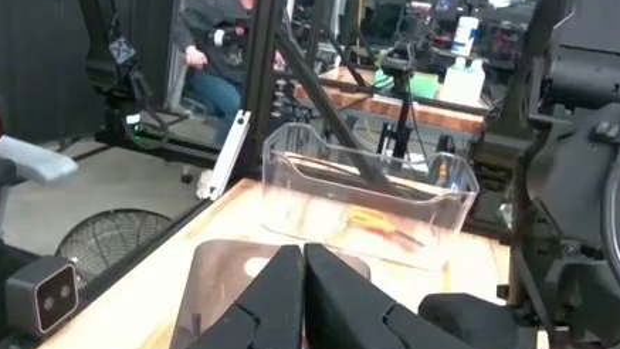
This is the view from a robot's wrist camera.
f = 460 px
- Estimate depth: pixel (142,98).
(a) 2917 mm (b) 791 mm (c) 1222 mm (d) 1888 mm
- (b)
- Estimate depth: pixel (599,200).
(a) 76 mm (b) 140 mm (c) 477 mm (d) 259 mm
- (d)
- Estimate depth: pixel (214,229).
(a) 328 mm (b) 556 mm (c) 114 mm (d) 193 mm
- (b)
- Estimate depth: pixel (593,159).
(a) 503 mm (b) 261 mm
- (b)
